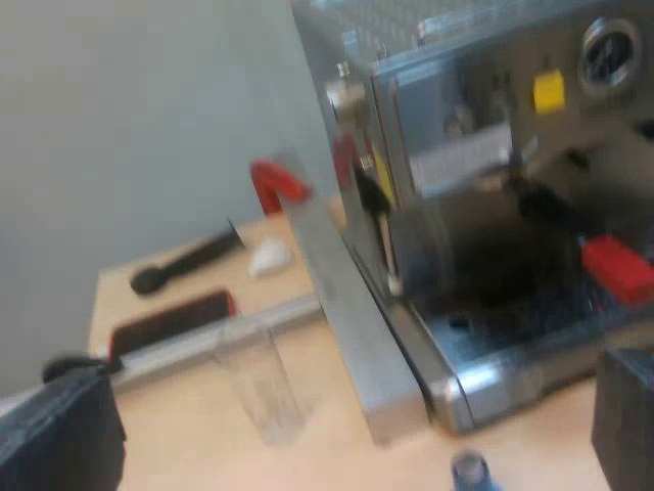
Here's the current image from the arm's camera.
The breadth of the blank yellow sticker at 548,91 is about 2.2 cm.
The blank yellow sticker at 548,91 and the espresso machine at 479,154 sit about 5.6 cm from each other.
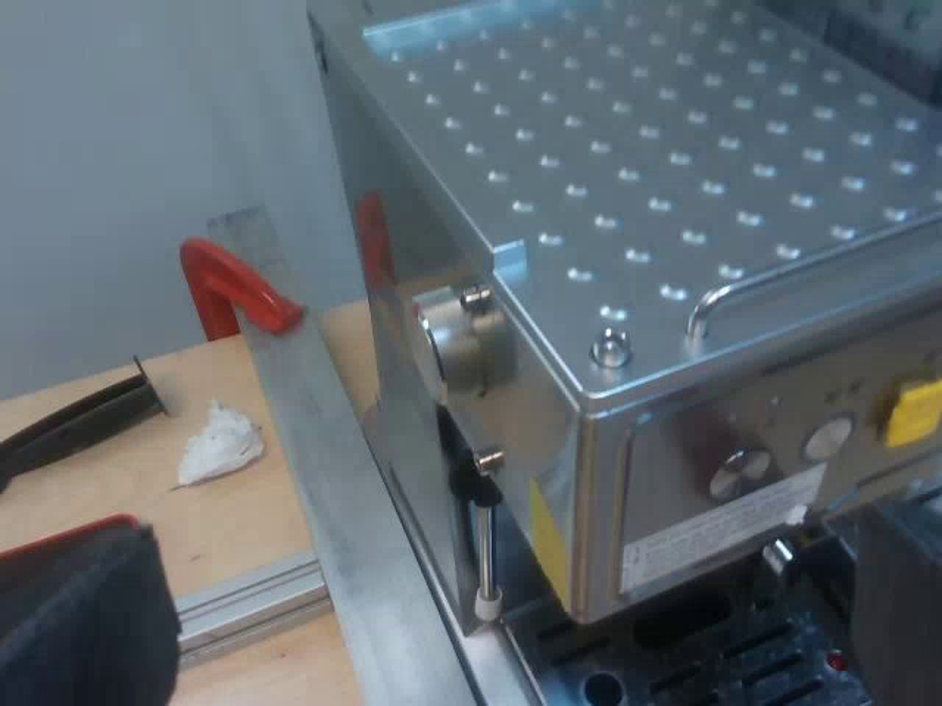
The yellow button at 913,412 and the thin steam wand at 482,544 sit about 20.2 cm from each other.
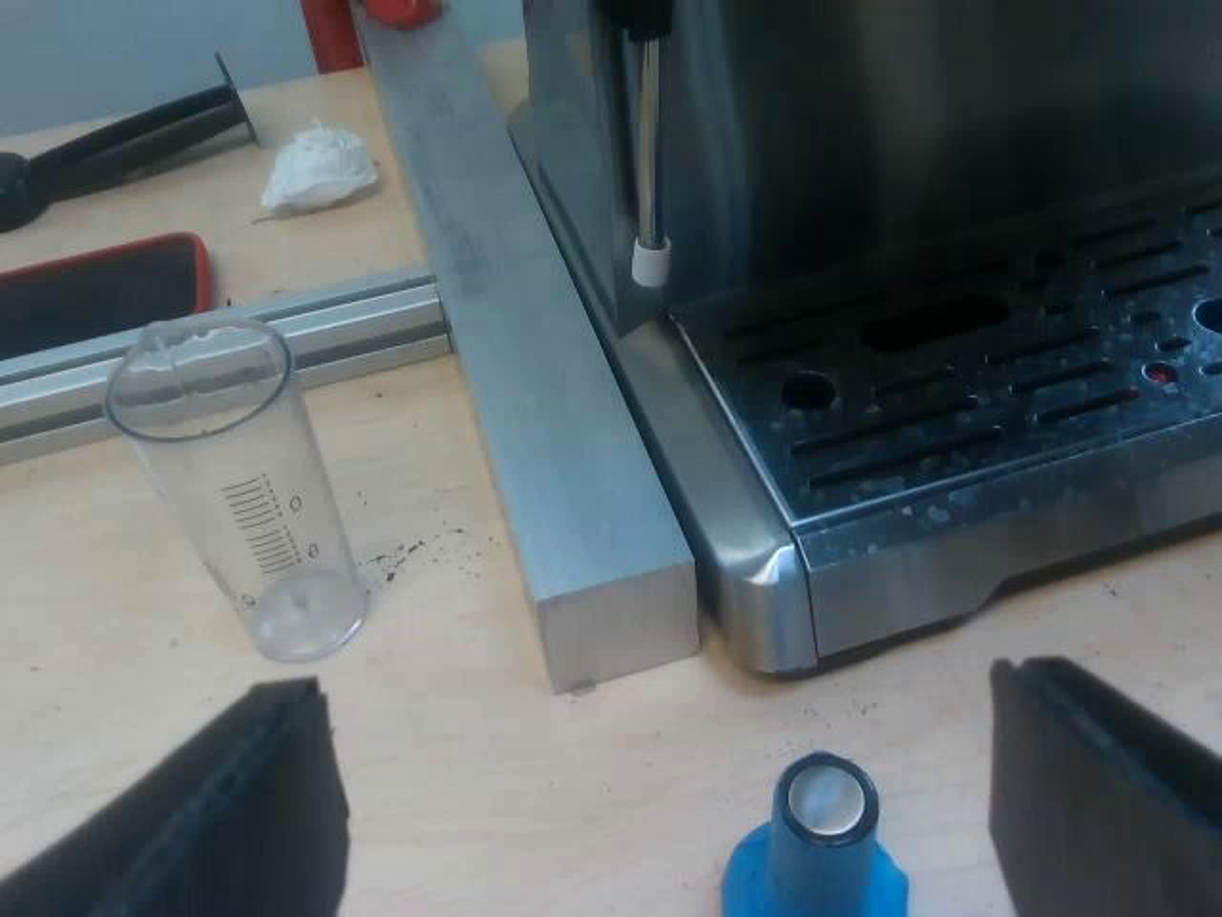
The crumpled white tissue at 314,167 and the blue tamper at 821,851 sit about 43.0 cm from each other.
